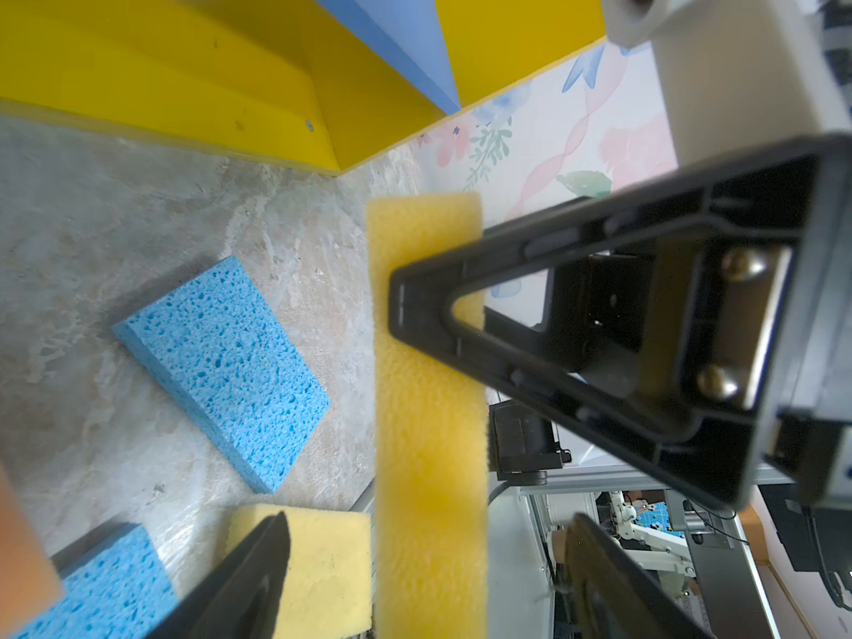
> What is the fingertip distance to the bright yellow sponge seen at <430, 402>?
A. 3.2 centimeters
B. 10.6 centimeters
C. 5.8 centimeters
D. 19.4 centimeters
A
